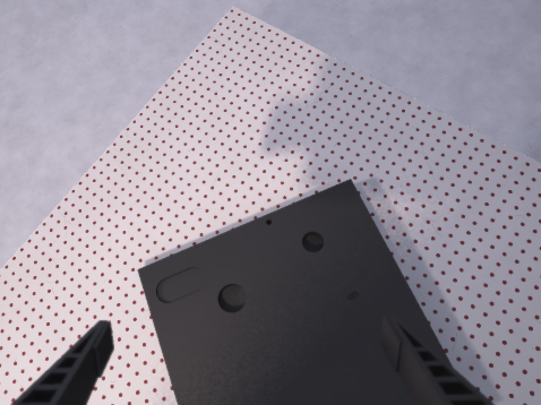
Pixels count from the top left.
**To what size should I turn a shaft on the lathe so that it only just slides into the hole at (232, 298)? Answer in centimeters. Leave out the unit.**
2.5

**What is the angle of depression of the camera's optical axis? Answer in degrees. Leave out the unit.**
71

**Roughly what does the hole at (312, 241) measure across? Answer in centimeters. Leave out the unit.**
2.0

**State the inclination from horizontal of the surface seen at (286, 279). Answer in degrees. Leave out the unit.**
0

